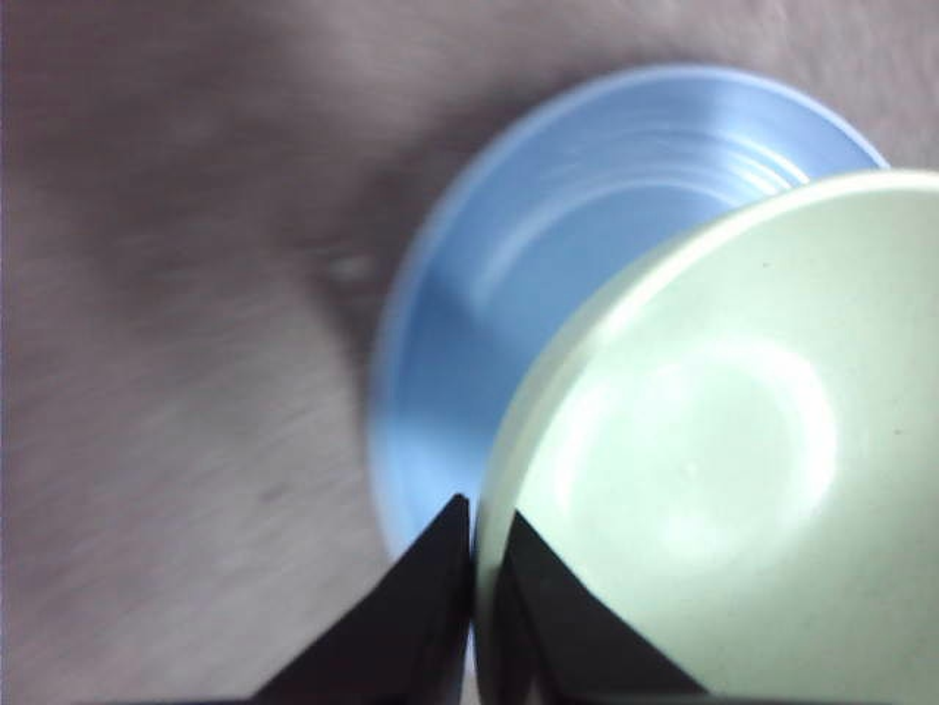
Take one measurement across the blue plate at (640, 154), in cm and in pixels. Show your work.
Real span ≈ 16.0 cm
Edges: (370, 415), (777, 82)
Span in pixels = √((777 - 370)² + (415 - 82)²) = 526 px
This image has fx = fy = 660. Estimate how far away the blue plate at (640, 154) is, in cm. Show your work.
Depth = focal length × real span / span in pixels = 660 × 16.0 / 526 = 20.1 cm
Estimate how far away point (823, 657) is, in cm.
15.5
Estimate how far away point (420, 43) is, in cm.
20.1
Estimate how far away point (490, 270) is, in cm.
20.2
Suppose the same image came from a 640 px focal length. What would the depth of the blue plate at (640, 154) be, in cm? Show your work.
Depth = focal length × real span / span in pixels = 640 × 16.0 / 526 = 19.5 cm
